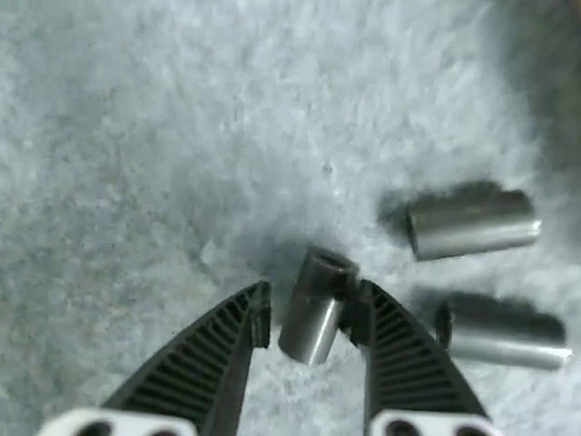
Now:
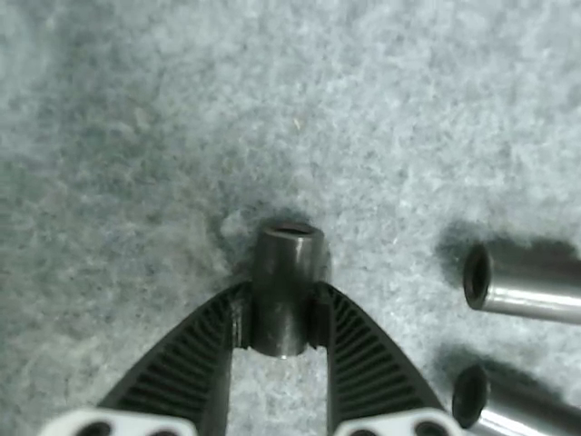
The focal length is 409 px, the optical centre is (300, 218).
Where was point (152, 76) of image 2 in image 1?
[112, 156]
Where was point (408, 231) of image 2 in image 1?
[349, 213]
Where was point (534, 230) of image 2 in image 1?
[453, 178]
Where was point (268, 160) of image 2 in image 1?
[218, 192]
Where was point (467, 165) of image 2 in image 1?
[379, 144]
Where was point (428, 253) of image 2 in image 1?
[372, 226]
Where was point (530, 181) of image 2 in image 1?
[434, 139]
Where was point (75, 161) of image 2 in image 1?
[78, 239]
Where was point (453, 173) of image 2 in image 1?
[369, 154]
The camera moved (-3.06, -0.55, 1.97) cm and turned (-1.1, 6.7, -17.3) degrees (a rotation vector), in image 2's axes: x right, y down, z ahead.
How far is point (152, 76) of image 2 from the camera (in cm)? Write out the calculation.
Match in image 1: (112, 156)
Lens distortion: small
Corrected for the turn = (112, 156) rotated by (1.1, -6.7, 17.3) degrees = (81, 80)
Shift in x = 81 - 152 = -71 px
Pixels from centre = 81 - 300 = -219 px
Depth = (focal length · move right - pixels from centre · move ahead) / shift = (409 · (-3.06) - (-219) · 1.97) / (-71) = (-1251.54 - (-431.43)) / (-71) = -820.11 / (-71) = 11.6 cm
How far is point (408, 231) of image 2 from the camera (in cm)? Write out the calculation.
Match in image 1: (349, 213)
Lens distortion: small
Corrected for the turn = (349, 213) rotated by (1.1, -6.7, 17.3) degrees = (302, 213)
Shift in x = 302 - 408 = -106 px
Pixels from centre = 302 - 300 = 2 px
Depth = (focal length · move right - pixels from centre · move ahead) / shift = (409 · (-3.06) - 2 · 1.97) / (-106) = (-1251.54 - 3.94) / (-106) = -1255.48 / (-106) = 11.8 cm
